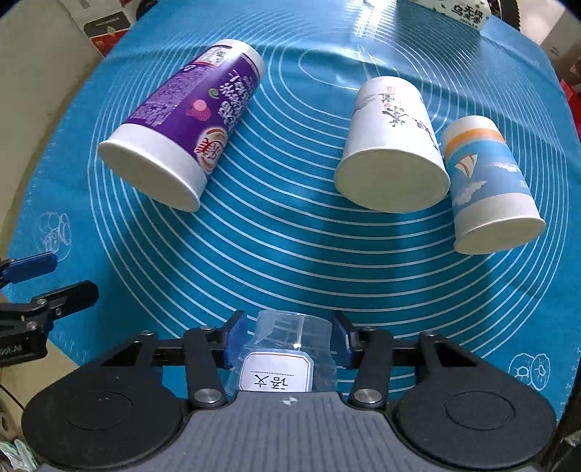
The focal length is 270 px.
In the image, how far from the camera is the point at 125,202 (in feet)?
0.642

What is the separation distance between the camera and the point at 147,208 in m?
0.193

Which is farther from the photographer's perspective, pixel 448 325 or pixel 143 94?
pixel 143 94

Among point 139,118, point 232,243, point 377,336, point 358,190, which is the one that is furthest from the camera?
point 232,243

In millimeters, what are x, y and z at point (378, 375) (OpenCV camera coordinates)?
(23, 33, 66)

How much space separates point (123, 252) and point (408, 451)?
0.730ft

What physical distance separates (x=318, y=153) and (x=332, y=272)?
89 mm

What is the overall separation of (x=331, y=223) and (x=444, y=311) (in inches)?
4.10

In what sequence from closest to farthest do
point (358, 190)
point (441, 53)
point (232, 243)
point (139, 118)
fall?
point (139, 118), point (358, 190), point (232, 243), point (441, 53)

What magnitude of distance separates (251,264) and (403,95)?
15.2 centimetres

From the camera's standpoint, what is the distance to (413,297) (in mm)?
173

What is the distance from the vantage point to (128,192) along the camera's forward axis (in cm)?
19.7

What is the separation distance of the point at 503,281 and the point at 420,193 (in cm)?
11.2

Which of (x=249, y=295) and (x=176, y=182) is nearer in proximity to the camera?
(x=176, y=182)

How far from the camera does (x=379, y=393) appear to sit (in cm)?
5.8

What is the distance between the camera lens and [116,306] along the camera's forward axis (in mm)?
182

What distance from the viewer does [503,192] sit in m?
0.119

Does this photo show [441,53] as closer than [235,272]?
No

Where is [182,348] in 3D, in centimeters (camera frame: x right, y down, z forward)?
(-3.9, 3.3, 8.6)

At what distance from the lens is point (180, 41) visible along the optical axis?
22.8cm

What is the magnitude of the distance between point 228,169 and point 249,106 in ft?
0.206

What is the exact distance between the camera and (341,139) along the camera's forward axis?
19.4 centimetres

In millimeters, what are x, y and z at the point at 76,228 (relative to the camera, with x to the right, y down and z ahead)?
(-206, -25, 196)
